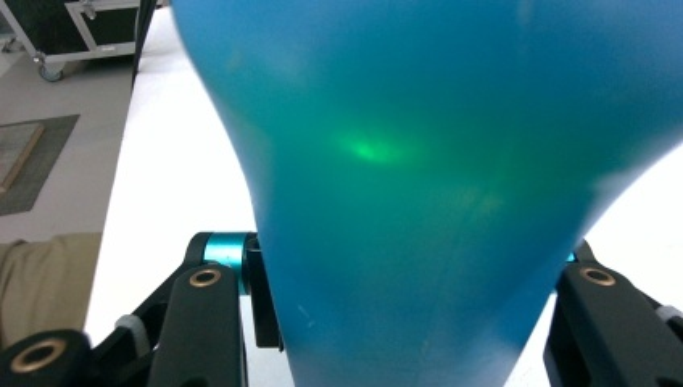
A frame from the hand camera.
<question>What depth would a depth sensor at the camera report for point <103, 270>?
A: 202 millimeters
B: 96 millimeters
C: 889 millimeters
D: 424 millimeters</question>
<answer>A</answer>
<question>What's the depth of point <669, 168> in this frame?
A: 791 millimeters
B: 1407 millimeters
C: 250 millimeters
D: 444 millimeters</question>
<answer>C</answer>
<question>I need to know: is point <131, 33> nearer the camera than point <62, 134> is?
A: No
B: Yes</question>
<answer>A</answer>
